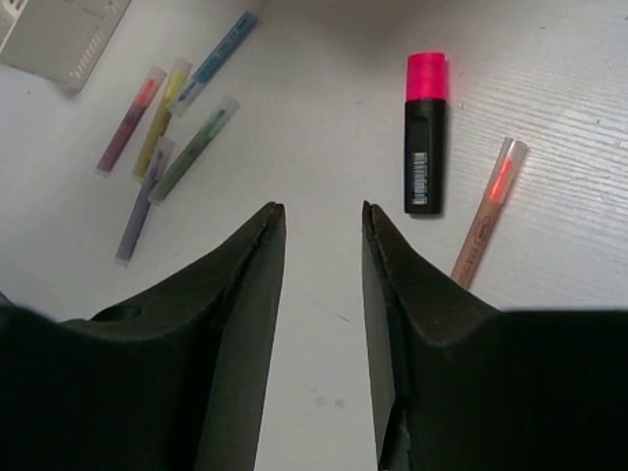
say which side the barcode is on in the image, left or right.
right

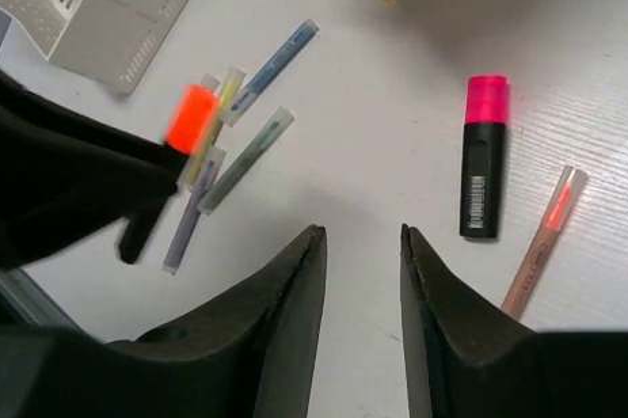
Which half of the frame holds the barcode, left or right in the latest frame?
right

